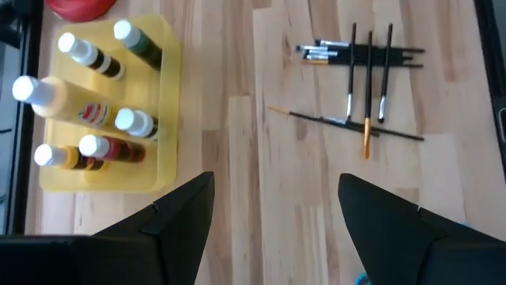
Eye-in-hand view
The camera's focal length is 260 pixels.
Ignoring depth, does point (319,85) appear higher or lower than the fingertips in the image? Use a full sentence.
Point (319,85) is higher in the image.
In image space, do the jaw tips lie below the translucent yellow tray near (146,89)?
Yes.
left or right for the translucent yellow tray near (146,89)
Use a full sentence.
The translucent yellow tray near (146,89) lies to the gripper's left.
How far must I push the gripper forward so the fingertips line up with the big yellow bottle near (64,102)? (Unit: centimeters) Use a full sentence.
Measured along the approach axis, the fingertips are short of the big yellow bottle near (64,102) by 19.2 centimeters.
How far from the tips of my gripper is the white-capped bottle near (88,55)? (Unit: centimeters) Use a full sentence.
The gap between the jaw tips and the white-capped bottle near (88,55) is about 38.5 centimeters.
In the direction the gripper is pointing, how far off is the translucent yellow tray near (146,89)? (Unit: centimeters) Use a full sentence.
Looking down the gripper's axis, the fingertips are behind the translucent yellow tray near (146,89) by 33.5 centimeters.
